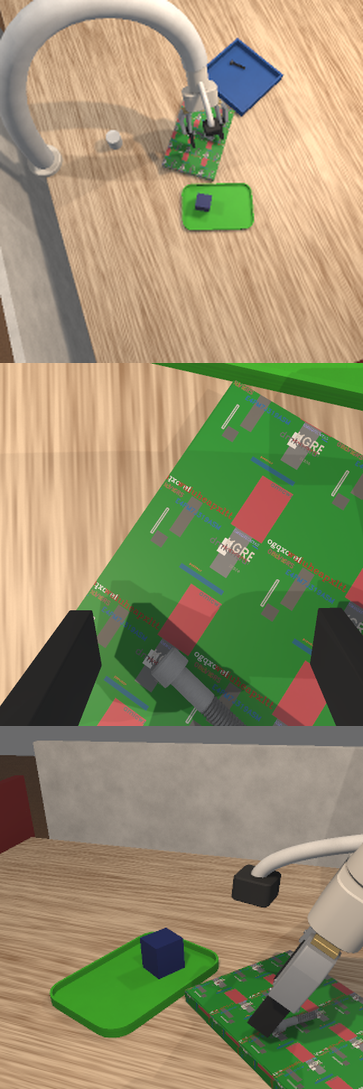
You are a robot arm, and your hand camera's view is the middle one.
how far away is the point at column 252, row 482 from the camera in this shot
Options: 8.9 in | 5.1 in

5.1 in

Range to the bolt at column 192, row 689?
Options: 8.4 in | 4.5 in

4.5 in

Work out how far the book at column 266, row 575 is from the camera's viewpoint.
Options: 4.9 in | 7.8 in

4.9 in

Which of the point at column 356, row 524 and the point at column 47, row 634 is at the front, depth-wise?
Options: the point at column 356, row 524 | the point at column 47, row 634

the point at column 356, row 524

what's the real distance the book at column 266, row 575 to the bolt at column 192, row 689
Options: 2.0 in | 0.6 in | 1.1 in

2.0 in

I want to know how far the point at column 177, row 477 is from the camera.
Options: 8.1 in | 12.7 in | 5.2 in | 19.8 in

5.2 in

